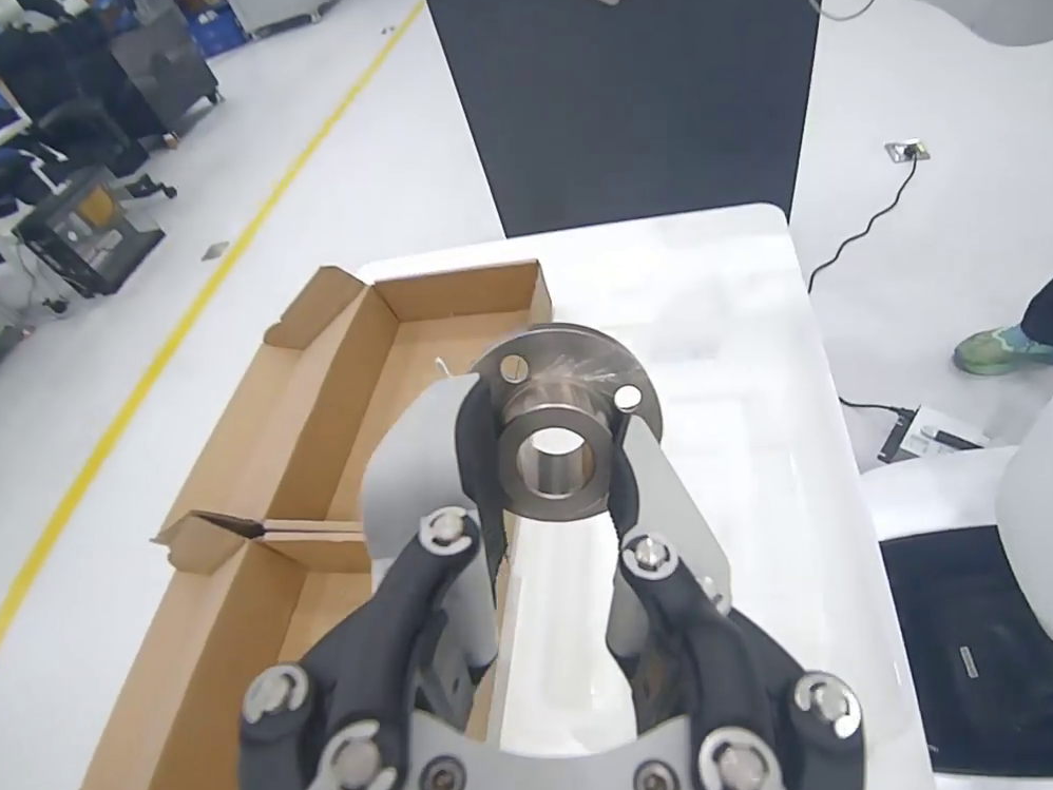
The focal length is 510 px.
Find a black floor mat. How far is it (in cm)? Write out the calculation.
Position in the image: (618, 58)
Endpoints: (458, 94), (812, 70)
Span in pixels = sqrt((812 - 458)^2 + (94 - 70)^2) = 355 px
Real span ≈ 72.8 cm
Depth = focal length * real span / span in pixels = 510 * 72.8 / 355 = 104.6 cm
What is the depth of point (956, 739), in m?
0.610
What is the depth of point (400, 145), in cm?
252.4
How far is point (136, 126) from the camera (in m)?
3.131
